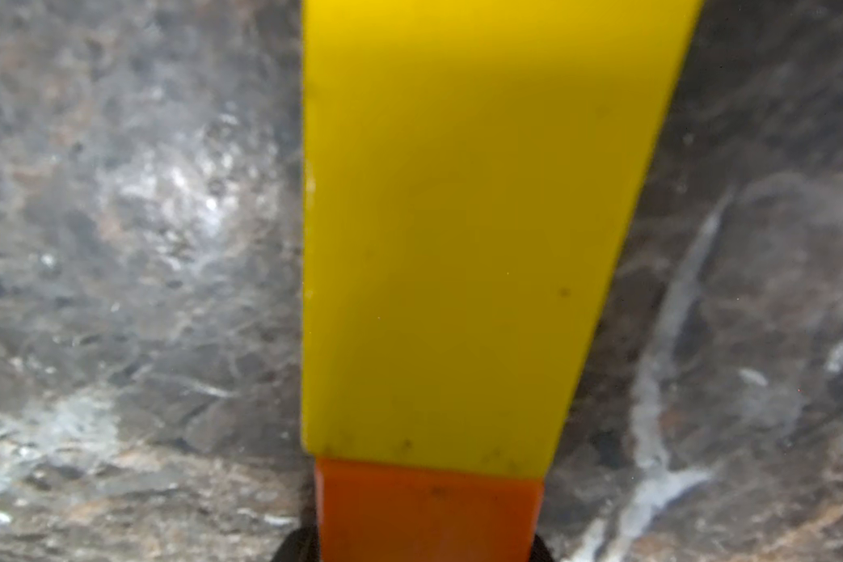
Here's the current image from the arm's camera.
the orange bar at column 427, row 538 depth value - 0.072 meters
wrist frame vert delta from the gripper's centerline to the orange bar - 0.022 meters up
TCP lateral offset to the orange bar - 0.002 meters to the right
